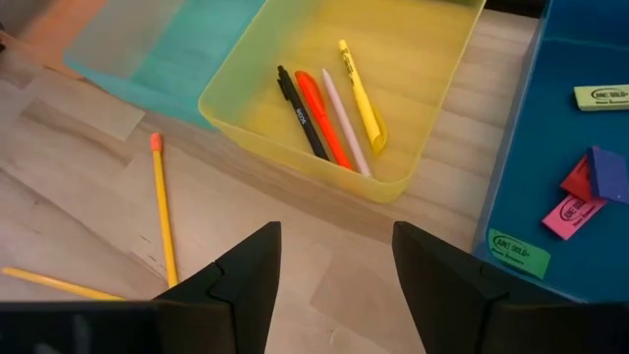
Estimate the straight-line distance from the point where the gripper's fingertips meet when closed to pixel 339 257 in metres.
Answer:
0.164

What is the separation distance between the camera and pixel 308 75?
0.333 metres

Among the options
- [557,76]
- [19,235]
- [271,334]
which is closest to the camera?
[271,334]

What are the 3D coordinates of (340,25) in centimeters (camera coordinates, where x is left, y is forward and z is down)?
(-3.1, 36.5, -17.6)

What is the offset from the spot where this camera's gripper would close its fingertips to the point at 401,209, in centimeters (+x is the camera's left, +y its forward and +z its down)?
(-6.4, 16.2, 0.9)

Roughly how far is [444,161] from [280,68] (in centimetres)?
19.4

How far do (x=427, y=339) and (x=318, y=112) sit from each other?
255mm

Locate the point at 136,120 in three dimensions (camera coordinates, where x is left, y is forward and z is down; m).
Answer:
(0.208, 0.371, -0.067)

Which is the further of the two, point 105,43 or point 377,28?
point 105,43

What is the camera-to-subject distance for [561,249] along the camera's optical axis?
235 mm

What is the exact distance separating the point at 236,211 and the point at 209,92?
4.36 inches

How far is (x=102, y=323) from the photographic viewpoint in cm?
3.4

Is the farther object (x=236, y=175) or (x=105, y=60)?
(x=105, y=60)

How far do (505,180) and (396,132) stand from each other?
10.0 centimetres

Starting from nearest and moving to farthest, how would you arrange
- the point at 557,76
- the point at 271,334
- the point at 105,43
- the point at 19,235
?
the point at 271,334
the point at 557,76
the point at 19,235
the point at 105,43

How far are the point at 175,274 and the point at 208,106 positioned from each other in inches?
6.05

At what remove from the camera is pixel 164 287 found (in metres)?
0.284

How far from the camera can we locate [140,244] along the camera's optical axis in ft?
1.006

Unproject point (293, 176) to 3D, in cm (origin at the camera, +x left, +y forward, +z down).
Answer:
(1.9, 30.3, -0.1)

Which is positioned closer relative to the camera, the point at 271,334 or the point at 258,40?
the point at 271,334

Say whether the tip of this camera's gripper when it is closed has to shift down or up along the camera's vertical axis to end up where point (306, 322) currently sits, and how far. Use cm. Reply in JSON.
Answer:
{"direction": "down", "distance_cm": 9.5}

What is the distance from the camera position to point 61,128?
393 mm

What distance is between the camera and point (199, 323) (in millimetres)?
41

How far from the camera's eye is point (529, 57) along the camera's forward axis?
267mm

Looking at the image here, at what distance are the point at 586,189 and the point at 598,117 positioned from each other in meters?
0.077

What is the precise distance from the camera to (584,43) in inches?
11.62

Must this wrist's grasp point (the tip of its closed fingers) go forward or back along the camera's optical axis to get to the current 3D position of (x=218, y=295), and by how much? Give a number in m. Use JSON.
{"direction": "back", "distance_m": 0.051}
